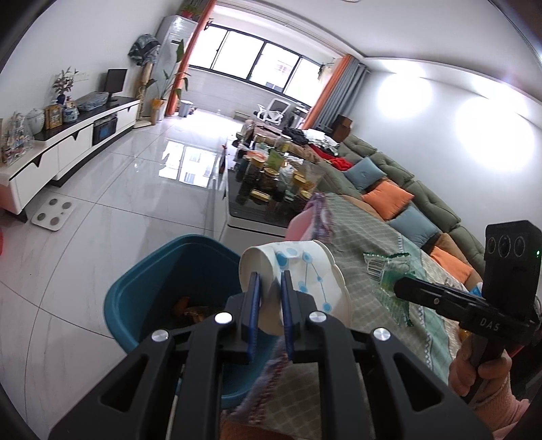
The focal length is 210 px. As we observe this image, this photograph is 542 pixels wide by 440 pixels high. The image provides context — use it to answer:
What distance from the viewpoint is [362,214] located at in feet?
1.524

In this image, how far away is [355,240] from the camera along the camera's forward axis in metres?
0.322

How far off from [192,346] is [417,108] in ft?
10.487

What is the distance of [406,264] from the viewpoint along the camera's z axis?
152mm

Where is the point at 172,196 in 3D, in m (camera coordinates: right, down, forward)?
(-0.731, -0.216, 1.411)

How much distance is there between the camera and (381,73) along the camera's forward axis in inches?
101.15

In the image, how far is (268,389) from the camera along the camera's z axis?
12.2 centimetres

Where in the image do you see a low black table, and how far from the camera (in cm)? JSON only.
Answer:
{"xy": [247, 207], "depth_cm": 92.9}

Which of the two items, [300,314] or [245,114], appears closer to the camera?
[300,314]

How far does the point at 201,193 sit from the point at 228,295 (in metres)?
1.416

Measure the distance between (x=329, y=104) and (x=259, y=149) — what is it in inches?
95.32

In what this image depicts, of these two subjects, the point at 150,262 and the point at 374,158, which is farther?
the point at 374,158

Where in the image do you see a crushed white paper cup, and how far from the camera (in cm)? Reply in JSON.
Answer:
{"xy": [305, 271], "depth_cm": 14.1}

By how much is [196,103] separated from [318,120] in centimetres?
261.6

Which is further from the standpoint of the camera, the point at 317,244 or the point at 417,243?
the point at 417,243

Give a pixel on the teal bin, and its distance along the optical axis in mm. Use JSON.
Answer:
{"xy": [149, 288], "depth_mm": 241}

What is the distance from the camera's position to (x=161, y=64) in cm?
189.6

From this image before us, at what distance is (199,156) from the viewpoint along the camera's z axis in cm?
211.0

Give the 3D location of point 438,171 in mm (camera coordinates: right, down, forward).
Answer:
(1823, -590, 1687)

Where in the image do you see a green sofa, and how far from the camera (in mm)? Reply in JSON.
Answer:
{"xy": [408, 187], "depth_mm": 1831}

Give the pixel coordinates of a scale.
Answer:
(53,213)

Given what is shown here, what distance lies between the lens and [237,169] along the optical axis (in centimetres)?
121.9

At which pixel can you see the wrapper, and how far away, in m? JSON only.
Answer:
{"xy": [383, 274], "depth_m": 0.152}
